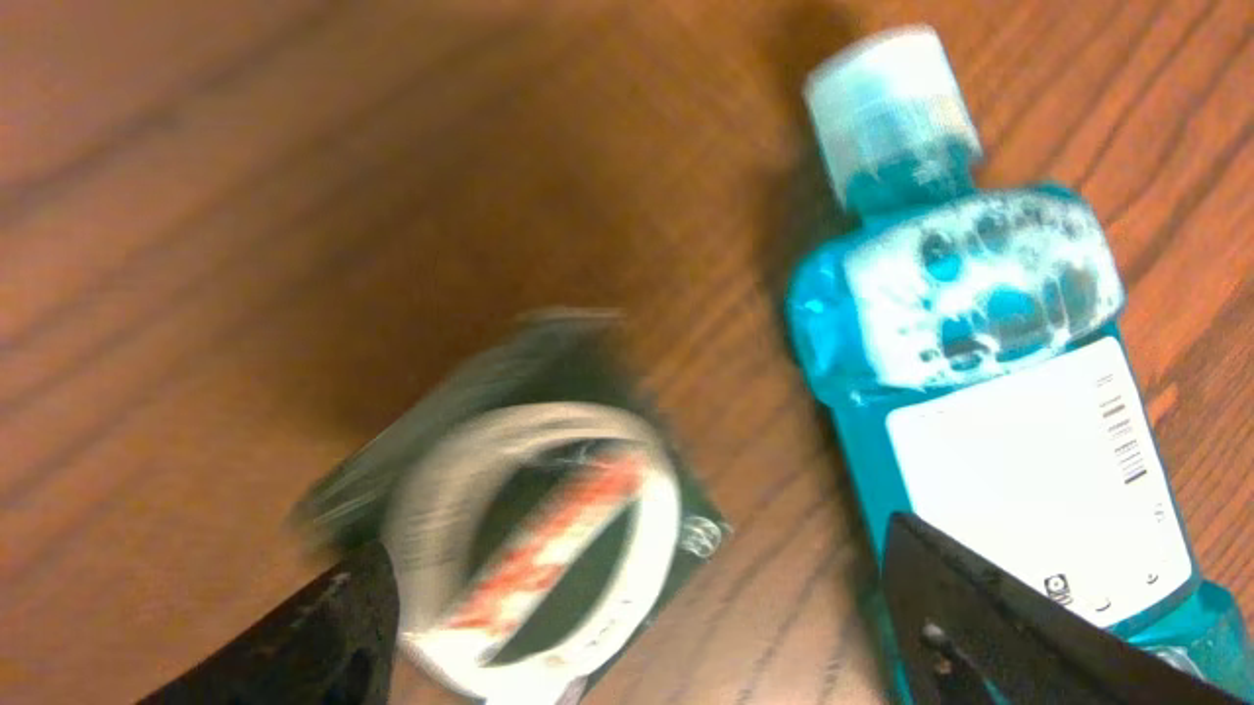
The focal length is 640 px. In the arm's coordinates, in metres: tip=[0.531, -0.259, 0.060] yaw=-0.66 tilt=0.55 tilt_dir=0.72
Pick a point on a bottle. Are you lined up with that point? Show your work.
Bottle: pixel (955, 304)
Going straight down, the gripper lands at: (592, 519)
Offset right in the image: about 0.075 m
Offset up in the image: about 0.049 m
Image right, in the arm's axes = (cos(yaw), sin(yaw)) = (cos(-0.66), sin(-0.66)) = (0.790, -0.613)
Image up, in the arm's axes = (-sin(yaw), cos(yaw)) = (0.613, 0.790)
Move = offset right * image right + offset up * image up = 0.075 * (0.790, -0.613) + 0.049 * (0.613, 0.790) = (0.089, -0.007) m
Goal = tip + move = (0.531, -0.259) + (0.089, -0.007) = (0.620, -0.266) m
Length of the move = sqrt(0.089^2 + (-0.007)^2) = 0.089 m
Lined up (within 0.02 m)? 0.089 >= 0.02, so no
